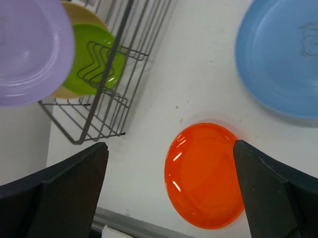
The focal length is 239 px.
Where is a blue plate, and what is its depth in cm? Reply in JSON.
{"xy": [309, 47], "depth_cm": 28.7}
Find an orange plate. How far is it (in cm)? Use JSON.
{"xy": [203, 173], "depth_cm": 35.8}
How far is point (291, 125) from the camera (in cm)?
29.2
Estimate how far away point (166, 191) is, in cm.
40.7
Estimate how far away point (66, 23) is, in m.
0.294
